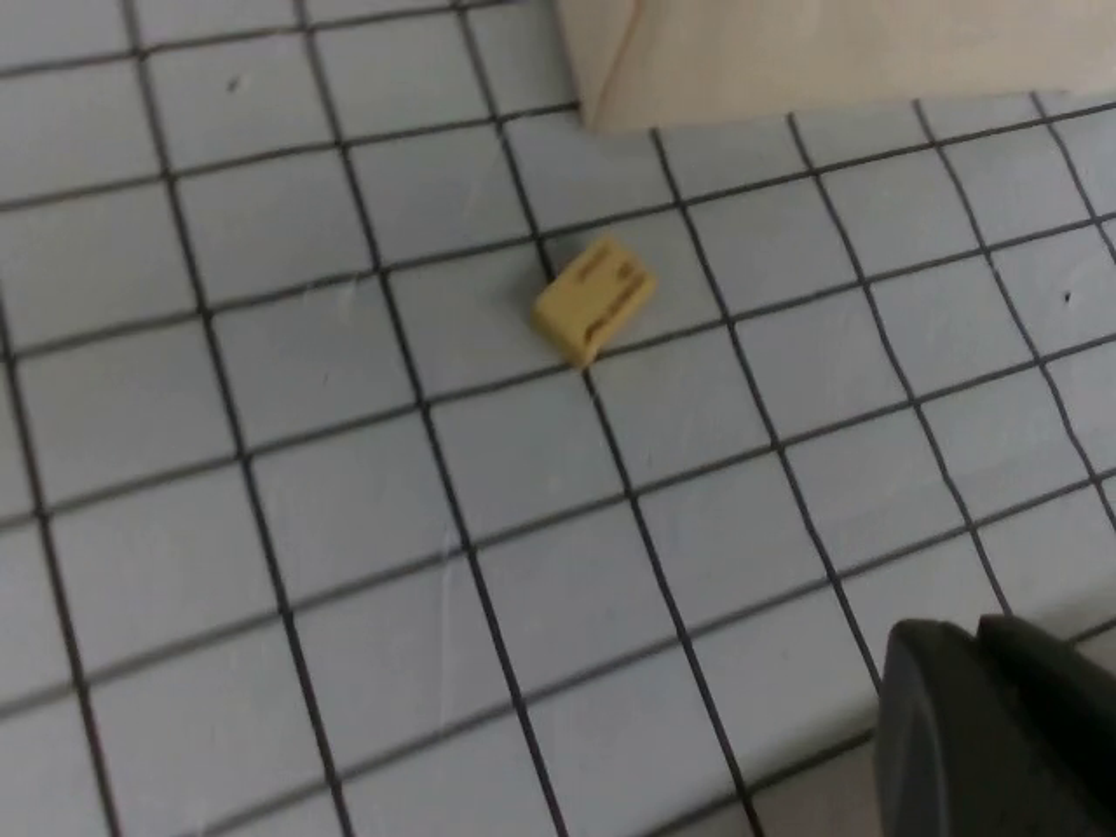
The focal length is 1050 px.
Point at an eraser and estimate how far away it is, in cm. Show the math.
Pixel: (593, 297)
Edges: (551, 343), (636, 258)
Apparent size = sqrt((636 - 551)^2 + (343 - 258)^2) = 120 px
True size ≈ 3.8 cm
Distance = focal length * true size / apparent size = 1050 * 3.8 / 120 = 33.2 cm
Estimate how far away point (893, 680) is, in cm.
10.9
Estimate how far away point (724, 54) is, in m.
0.318
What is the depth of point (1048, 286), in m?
0.368
